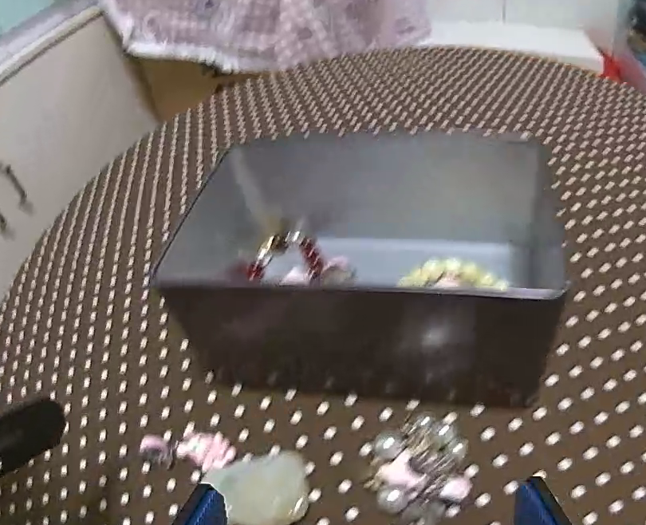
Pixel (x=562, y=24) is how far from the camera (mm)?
Approximately 1381 mm.
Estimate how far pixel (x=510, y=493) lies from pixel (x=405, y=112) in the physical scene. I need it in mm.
Close to 291 mm.
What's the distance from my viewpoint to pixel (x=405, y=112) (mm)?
That's 368 mm.
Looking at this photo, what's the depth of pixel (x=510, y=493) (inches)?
6.2 in from the camera.
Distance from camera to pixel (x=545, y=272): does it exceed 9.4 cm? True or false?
true
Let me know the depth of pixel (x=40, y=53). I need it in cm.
Somewhere near 81.1 cm.
